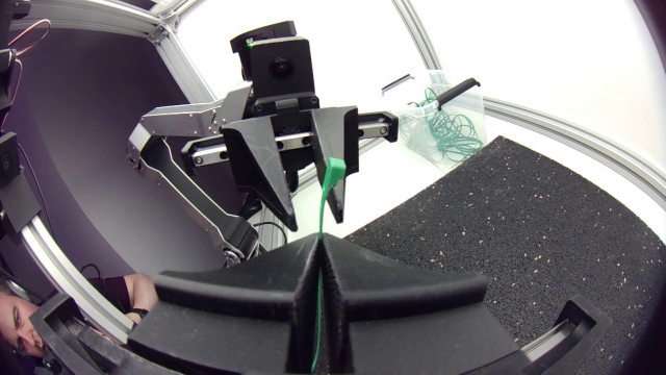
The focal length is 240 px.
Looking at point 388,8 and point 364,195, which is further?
point 388,8

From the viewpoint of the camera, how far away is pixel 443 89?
53.3 centimetres

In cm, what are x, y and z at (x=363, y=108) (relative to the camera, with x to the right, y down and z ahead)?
(13.8, -22.8, 77.8)

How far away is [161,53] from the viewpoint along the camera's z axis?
1.842 ft

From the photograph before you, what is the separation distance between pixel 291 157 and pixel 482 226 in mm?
324

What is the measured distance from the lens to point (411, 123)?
49.6 cm

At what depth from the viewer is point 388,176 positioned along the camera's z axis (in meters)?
0.604

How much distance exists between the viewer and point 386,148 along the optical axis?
73.0 cm

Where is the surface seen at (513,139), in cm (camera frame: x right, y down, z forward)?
(44.8, -8.6, 42.0)

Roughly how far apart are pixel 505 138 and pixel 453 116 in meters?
0.155

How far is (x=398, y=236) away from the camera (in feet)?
1.330

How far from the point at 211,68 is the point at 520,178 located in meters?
0.876

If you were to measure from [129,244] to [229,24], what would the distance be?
1.315 meters

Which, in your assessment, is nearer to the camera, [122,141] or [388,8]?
[388,8]

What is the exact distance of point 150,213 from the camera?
129.8 centimetres

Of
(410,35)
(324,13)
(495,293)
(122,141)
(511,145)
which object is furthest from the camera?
(122,141)

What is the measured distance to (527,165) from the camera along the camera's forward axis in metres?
0.330

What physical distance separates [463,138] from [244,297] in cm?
53.9

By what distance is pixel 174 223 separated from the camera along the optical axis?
57.45 inches

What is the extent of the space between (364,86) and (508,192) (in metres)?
0.569

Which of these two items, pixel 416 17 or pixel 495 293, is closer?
pixel 495 293

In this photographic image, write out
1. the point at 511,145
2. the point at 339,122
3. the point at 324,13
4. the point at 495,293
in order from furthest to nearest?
the point at 324,13, the point at 511,145, the point at 495,293, the point at 339,122

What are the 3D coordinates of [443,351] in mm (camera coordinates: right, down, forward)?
(19, 28, 26)
